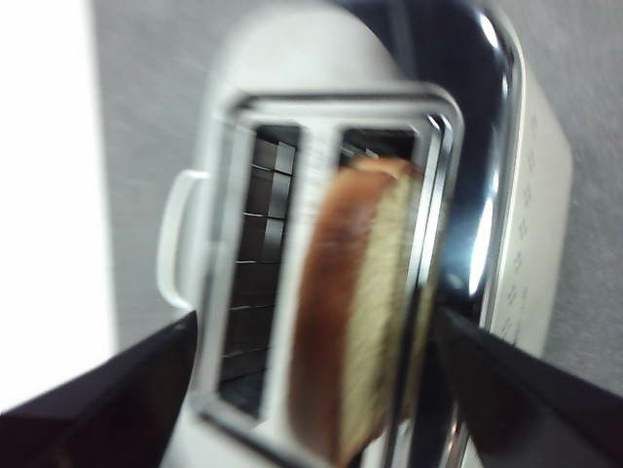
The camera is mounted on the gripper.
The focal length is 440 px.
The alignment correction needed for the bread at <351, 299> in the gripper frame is 1.0 cm to the right and 0.6 cm up.
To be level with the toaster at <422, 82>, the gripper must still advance 6.2 cm.
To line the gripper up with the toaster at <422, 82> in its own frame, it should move 3.9 cm to the right and 6.7 cm up.
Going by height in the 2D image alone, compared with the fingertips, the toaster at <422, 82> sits higher.
